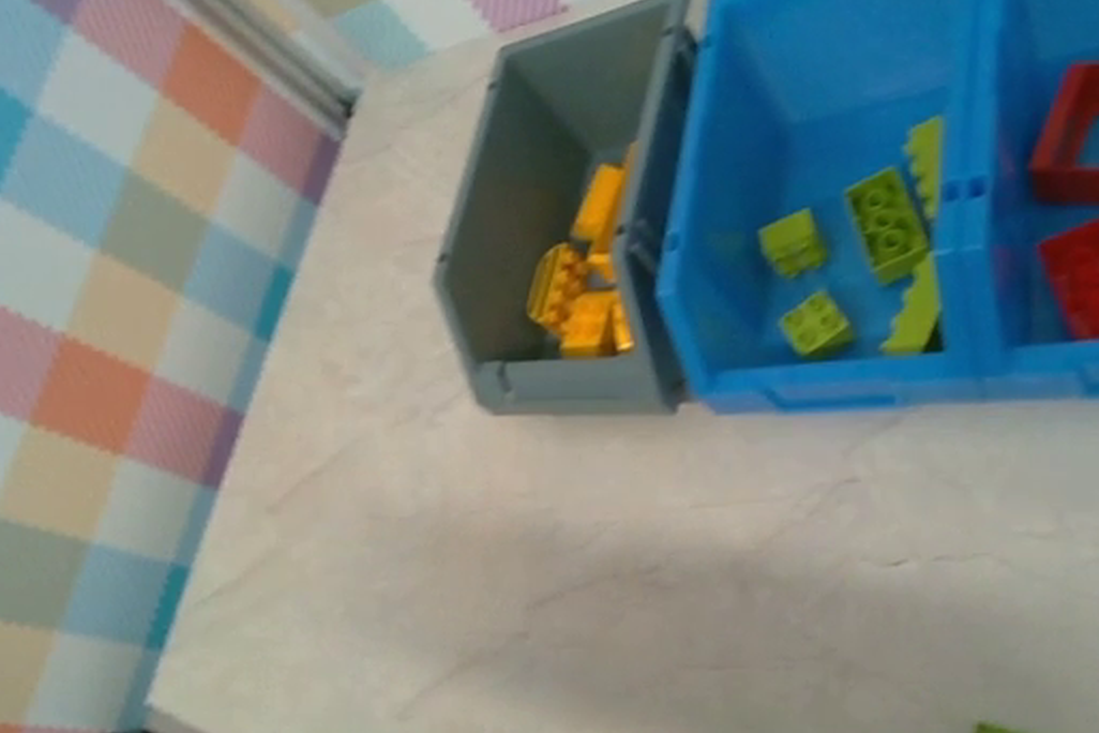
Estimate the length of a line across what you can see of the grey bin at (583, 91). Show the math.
Real size ≈ 25.8 cm
Edges: (556, 412), (570, 27)
Size in pixels = sqrt((570 - 556)^2 + (412 - 27)^2) = 385 px
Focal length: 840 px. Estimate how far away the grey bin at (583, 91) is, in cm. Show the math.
Distance = focal length * real size / size in pixels = 840 * 25.8 / 385 = 56.3 cm
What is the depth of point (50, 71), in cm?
74.3
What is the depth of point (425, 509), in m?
0.663
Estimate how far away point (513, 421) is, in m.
0.640
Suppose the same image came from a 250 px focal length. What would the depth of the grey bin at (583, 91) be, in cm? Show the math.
Distance = focal length * real size / size in pixels = 250 * 25.8 / 385 = 16.8 cm
